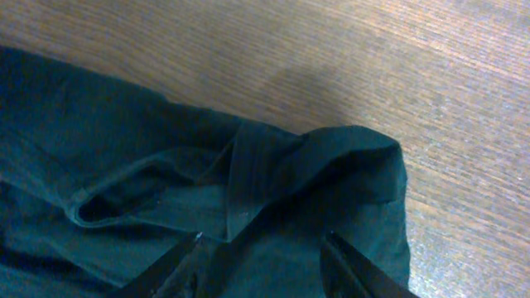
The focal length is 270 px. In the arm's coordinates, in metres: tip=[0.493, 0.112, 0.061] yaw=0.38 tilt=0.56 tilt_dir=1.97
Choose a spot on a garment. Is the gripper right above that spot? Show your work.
Garment: at (133, 170)
Spot straight below the gripper: (263, 225)
Offset right in the picture: about -0.076 m
Offset up in the picture: about 0.029 m
Picture right, in the arm's axes = (cos(yaw), sin(yaw)) = (cos(0.38), sin(0.38)) = (0.929, 0.371)
Picture up, in the arm's axes = (-sin(yaw), cos(yaw)) = (-0.371, 0.929)
Move = offset right * picture right + offset up * picture up = -0.076 * (0.929, 0.371) + 0.029 * (-0.371, 0.929) = (-0.081, -0.001) m
Goal = tip + move = (0.493, 0.112) + (-0.081, -0.001) = (0.412, 0.111) m
Distance to move = sqrt((-0.081)^2 + (-0.001)^2) = 0.081 m
Lined up (within 0.02 m)? 0.081 >= 0.02, so no
